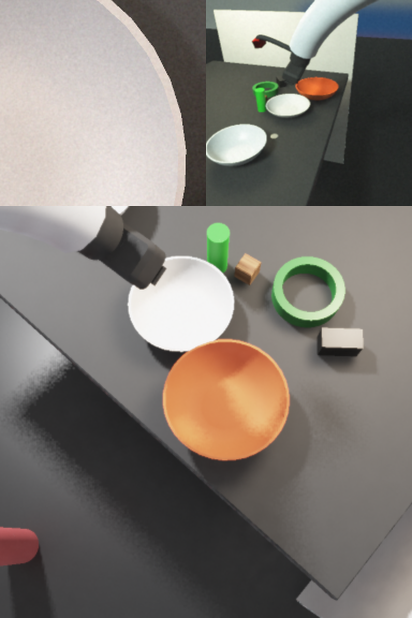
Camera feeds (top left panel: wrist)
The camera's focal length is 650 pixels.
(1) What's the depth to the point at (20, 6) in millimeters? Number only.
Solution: 218
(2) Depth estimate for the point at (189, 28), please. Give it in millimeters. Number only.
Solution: 263
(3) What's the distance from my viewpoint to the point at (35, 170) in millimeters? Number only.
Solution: 239
